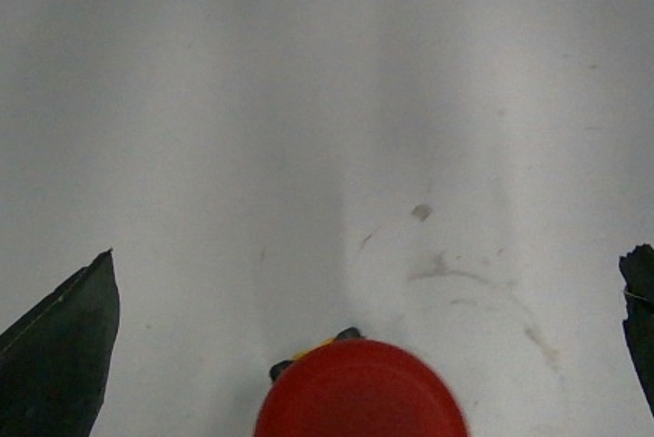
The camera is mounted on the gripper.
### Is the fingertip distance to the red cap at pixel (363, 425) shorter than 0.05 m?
Yep.

